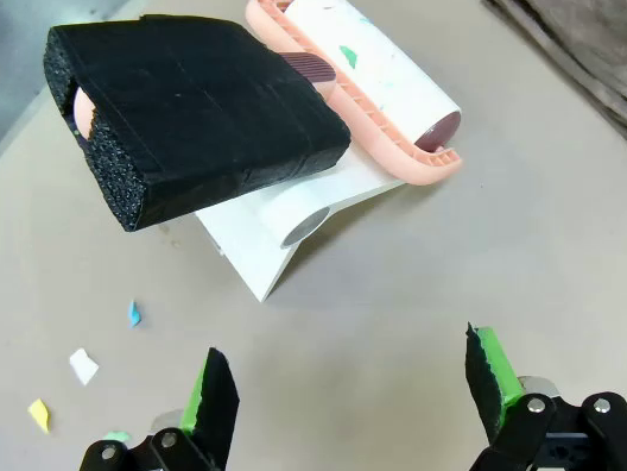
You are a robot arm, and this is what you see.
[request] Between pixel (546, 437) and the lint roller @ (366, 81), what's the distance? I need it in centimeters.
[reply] 15.6
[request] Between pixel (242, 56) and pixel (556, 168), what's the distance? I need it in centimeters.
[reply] 19.0
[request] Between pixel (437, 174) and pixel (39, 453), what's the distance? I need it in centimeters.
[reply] 35.8
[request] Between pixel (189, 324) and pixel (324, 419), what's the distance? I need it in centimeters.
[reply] 10.0
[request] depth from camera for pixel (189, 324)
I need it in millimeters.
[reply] 255
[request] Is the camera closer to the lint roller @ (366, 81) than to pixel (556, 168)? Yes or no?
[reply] yes
